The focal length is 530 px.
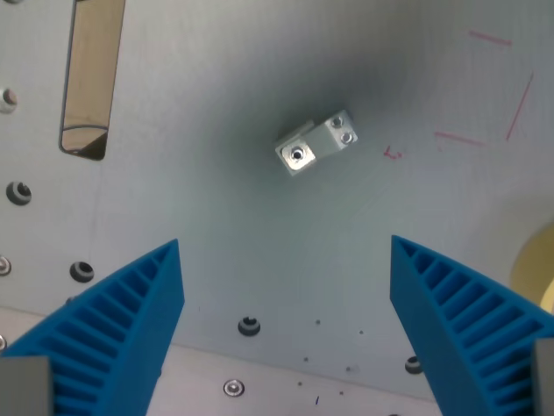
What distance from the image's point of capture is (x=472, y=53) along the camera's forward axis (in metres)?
0.350

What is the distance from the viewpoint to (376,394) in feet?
1.462

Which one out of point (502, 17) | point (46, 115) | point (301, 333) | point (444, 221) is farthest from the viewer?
point (301, 333)

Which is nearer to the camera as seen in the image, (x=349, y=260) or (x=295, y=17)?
(x=295, y=17)

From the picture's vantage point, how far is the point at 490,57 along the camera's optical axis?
35.1 cm

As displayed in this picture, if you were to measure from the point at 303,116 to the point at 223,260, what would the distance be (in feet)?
0.408

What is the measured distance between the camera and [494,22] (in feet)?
1.125

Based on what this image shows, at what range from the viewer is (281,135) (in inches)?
14.54

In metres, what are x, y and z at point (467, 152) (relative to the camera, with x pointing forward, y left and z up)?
(0.373, -0.133, 0.039)

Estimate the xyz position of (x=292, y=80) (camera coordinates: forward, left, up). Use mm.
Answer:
(356, -10, 85)

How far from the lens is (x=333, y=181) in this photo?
1.249 ft

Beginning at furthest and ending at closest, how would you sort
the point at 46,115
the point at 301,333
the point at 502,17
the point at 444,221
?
the point at 301,333
the point at 444,221
the point at 46,115
the point at 502,17

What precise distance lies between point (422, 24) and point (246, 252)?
0.198 metres

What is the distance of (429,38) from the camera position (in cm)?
34.6

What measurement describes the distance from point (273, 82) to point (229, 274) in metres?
0.147

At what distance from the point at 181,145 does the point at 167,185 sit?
0.104ft

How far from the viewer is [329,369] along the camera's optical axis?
1.437ft

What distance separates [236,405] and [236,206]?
0.586 ft

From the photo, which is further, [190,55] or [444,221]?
[444,221]

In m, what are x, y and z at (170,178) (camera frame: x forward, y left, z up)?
(0.381, 0.076, 0.021)

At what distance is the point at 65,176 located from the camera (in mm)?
381

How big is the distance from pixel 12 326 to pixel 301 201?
0.250 meters

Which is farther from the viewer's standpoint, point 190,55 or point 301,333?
point 301,333
